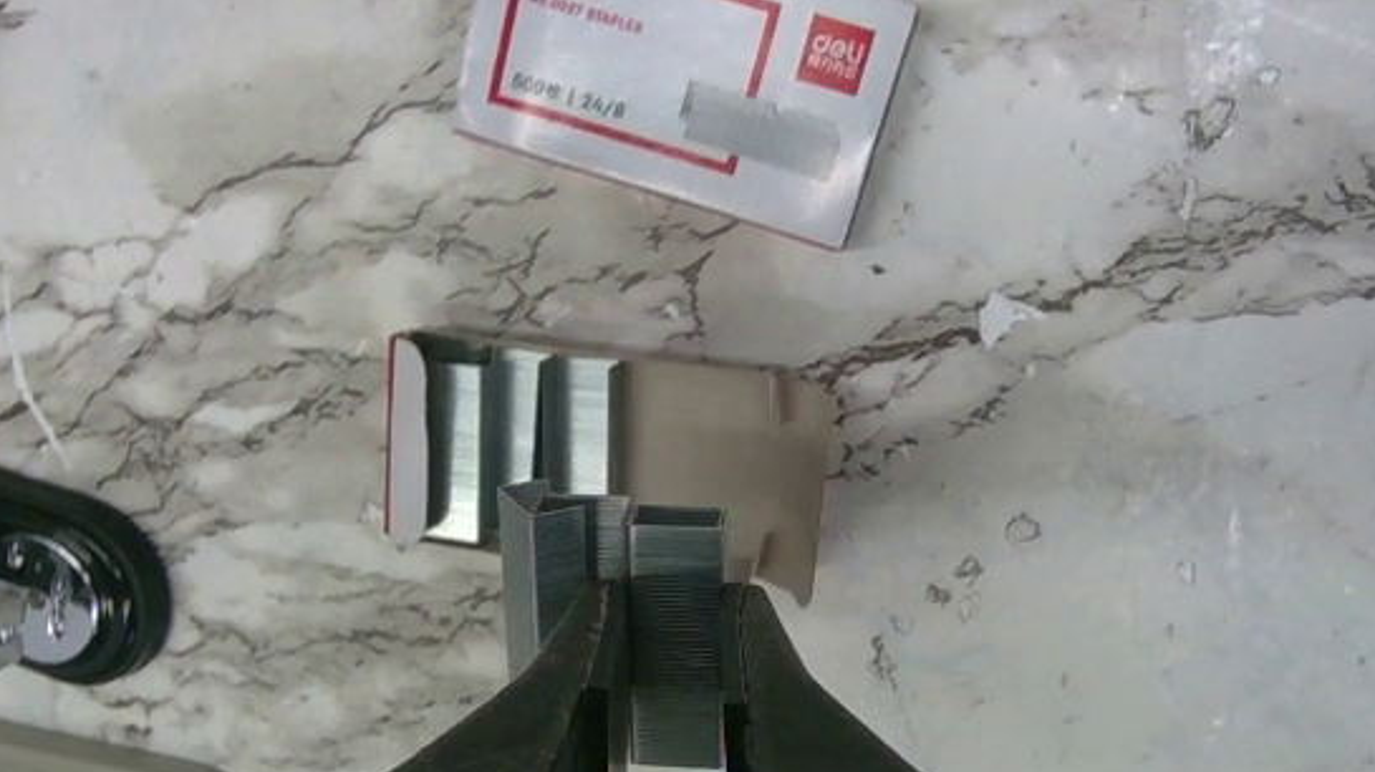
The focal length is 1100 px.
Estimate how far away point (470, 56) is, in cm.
17.7
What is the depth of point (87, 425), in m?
0.22
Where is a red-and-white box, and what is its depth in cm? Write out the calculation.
Position in the image: (677, 69)
Endpoints: (477, 3), (882, 128)
Apparent size = √((882 − 477)² + (128 − 3)²) = 424 px
True size ≈ 6.8 cm
Distance from the camera = focal length × true size / apparent size = 1100 × 6.8 / 424 = 17.6 cm
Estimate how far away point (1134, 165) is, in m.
0.17
